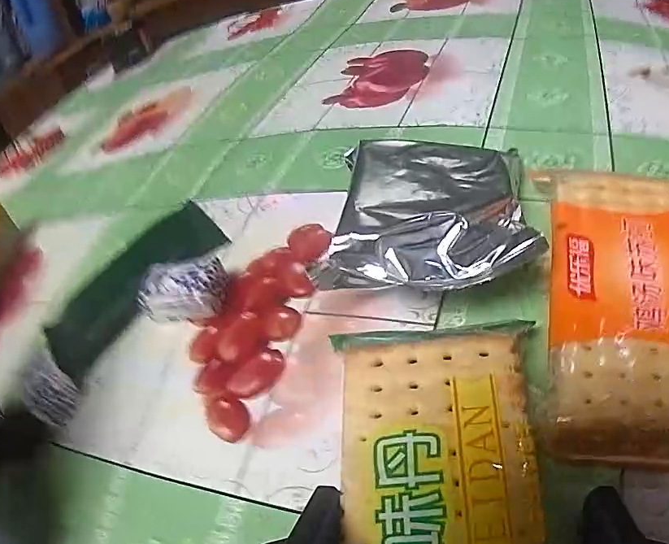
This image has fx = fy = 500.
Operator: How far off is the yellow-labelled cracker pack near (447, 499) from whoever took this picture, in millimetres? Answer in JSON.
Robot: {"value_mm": 101}
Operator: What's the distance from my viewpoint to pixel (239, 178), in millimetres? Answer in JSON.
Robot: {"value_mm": 259}
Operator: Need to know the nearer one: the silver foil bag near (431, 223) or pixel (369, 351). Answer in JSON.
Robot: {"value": "pixel (369, 351)"}
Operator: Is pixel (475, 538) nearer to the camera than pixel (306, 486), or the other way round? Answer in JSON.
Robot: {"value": "pixel (475, 538)"}
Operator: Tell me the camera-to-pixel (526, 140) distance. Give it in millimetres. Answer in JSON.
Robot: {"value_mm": 221}
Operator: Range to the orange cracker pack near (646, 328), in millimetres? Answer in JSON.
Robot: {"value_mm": 113}
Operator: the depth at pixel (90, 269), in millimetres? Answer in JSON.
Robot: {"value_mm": 250}
